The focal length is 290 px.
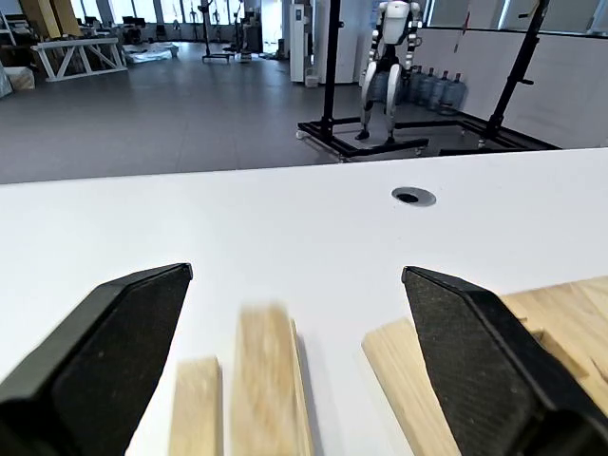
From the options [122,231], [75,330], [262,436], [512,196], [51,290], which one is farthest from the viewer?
[512,196]

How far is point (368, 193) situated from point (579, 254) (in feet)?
0.801

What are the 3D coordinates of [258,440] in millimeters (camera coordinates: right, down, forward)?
(-24, 101, 153)

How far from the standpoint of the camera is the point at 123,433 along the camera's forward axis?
62 millimetres

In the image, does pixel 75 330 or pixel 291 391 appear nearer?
pixel 75 330

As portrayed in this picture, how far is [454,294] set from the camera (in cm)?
6.9

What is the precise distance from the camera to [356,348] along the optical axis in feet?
0.699

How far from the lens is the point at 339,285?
10.48 inches

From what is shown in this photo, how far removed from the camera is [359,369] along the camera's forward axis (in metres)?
0.200

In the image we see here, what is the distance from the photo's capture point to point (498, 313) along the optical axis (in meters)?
0.062

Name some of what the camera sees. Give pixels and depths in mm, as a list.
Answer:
- short crossbar [267, 371]: 182 mm

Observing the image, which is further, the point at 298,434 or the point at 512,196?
the point at 512,196

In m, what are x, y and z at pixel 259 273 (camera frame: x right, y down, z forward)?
(-0.042, 0.023, 0.277)

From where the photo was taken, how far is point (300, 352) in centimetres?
20.9

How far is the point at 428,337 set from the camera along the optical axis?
0.265 feet

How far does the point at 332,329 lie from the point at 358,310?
0.101 ft

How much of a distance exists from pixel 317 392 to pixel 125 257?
230 mm

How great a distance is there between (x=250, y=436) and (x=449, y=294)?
138 millimetres
